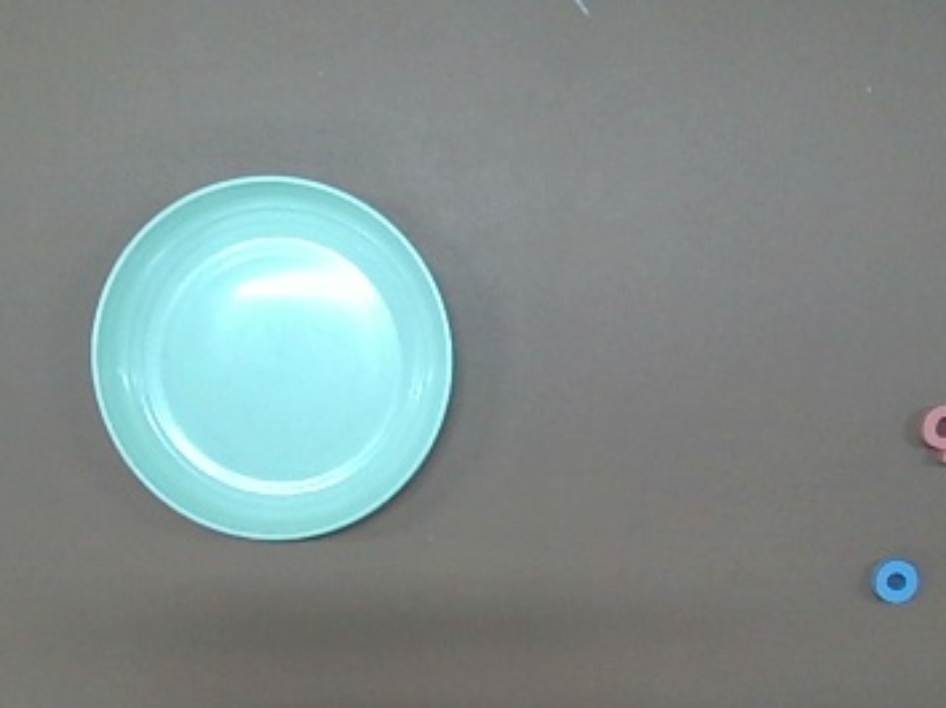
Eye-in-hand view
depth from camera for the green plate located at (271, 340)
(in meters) That's 0.584 meters.
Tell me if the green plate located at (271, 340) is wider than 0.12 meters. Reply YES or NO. YES.
